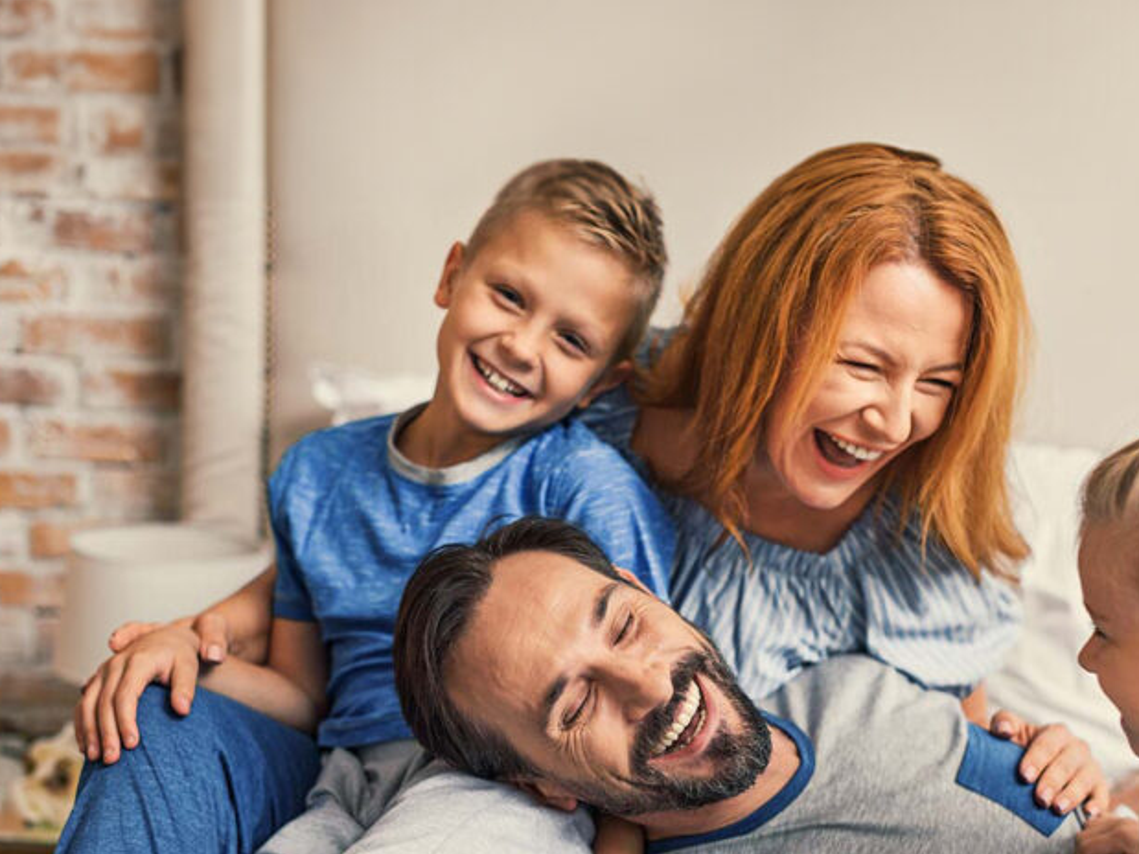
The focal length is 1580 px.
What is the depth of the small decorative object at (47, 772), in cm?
200.8
